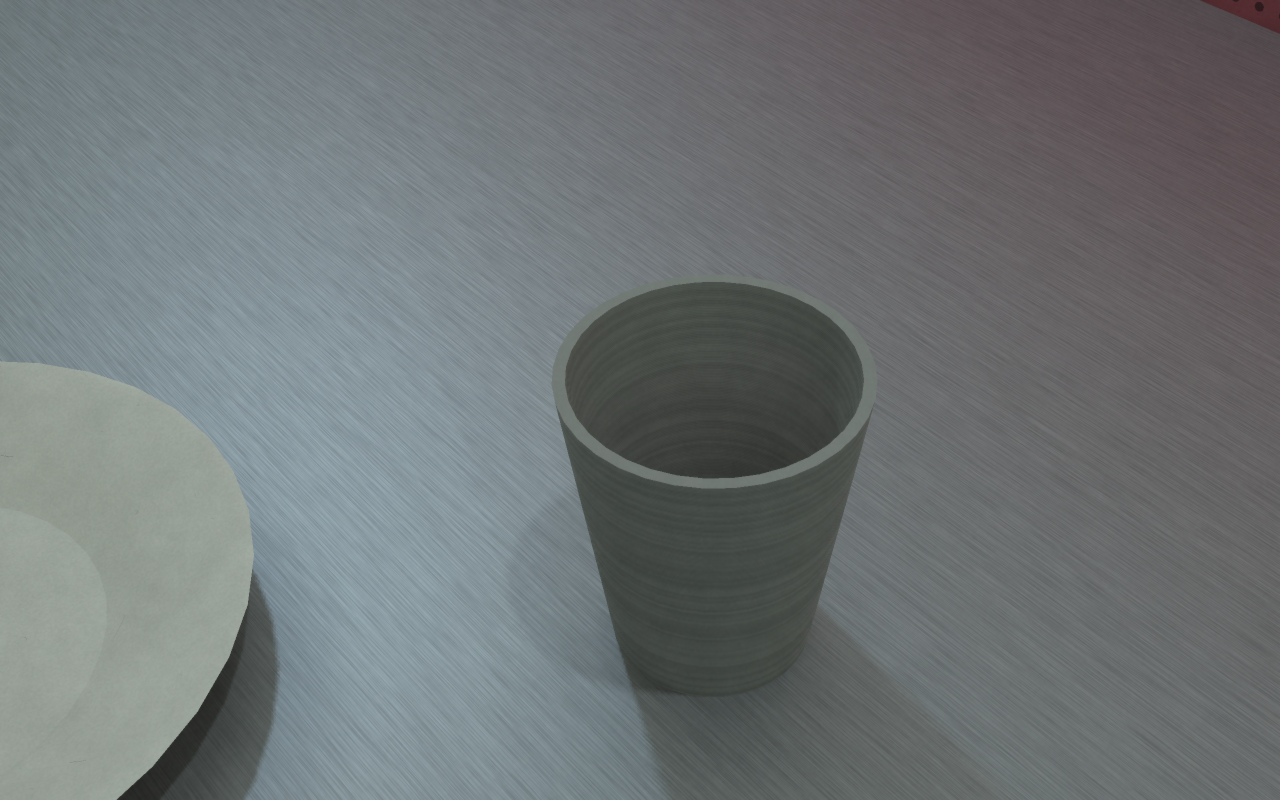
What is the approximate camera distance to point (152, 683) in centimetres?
39.0

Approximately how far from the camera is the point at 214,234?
55.1 cm

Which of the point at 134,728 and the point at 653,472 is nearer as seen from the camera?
the point at 653,472

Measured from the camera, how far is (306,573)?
43.4cm

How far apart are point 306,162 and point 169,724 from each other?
26.7 cm

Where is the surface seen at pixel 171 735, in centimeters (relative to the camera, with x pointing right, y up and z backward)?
(-10.8, -7.7, -36.8)

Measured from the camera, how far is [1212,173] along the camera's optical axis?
56.4 centimetres

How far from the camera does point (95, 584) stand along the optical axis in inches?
16.82

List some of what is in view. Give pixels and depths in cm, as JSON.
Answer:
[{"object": "cup", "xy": [713, 411], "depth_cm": 40.8}]

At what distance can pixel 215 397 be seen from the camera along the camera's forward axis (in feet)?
1.602

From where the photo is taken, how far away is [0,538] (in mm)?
441

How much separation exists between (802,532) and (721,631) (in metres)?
0.036

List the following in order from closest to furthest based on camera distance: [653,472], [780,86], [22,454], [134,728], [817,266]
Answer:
[653,472] → [134,728] → [22,454] → [817,266] → [780,86]

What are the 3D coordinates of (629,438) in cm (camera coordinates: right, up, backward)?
(-0.3, -1.0, -40.3)

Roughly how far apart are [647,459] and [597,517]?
48 millimetres

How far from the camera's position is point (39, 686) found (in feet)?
1.319

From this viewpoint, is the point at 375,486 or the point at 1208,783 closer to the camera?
the point at 1208,783

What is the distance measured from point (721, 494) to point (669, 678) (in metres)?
0.079
